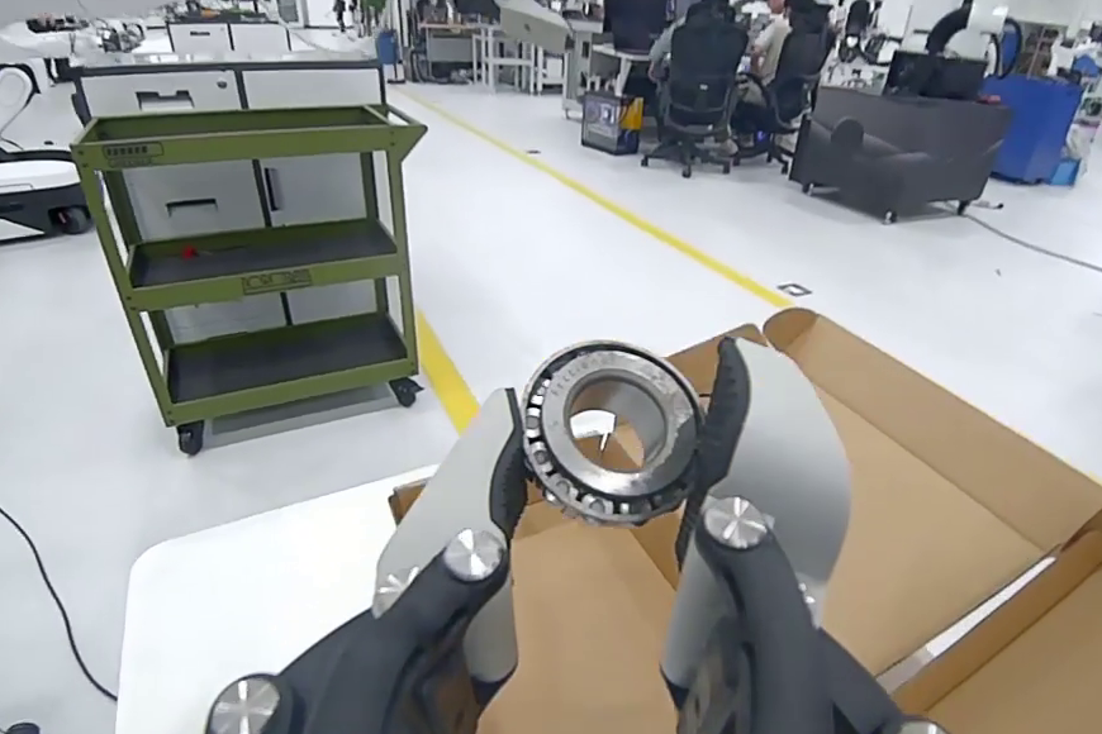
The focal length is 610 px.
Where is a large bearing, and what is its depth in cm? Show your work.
Position in the image: (628, 382)
Edges: (612, 342), (612, 523)
Size in the image = 523 - 342 = 181 px
Real size ~ 3.6 cm
Distance from the camera = focal length * real size / size in the image = 610 * 3.6 / 181 = 12.1 cm
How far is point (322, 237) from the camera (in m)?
1.61
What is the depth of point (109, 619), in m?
1.12
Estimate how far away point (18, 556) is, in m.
1.22
